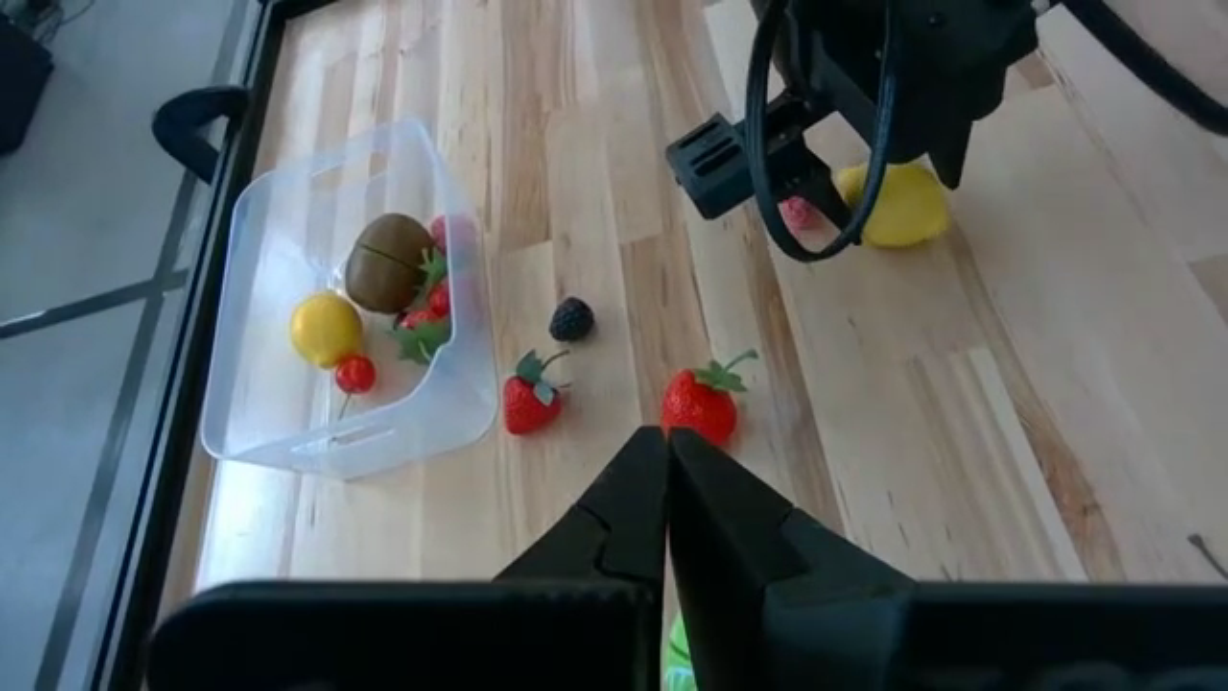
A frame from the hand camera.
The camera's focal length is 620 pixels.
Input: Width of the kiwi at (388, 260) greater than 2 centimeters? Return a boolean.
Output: true
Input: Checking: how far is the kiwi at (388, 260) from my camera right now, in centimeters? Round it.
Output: 38 centimeters
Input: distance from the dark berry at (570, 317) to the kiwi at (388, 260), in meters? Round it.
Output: 0.13 meters
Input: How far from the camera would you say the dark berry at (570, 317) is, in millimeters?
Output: 349 millimeters
